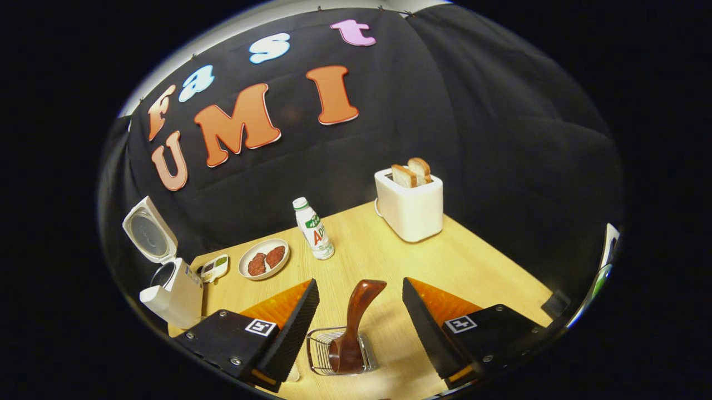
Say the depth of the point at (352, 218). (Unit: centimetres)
62.1 centimetres
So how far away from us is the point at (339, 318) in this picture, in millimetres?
266 millimetres
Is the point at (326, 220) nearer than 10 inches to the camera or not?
No
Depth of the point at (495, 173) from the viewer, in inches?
22.1 inches
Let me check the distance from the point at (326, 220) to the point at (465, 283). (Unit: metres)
0.519 metres
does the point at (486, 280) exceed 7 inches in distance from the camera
Yes
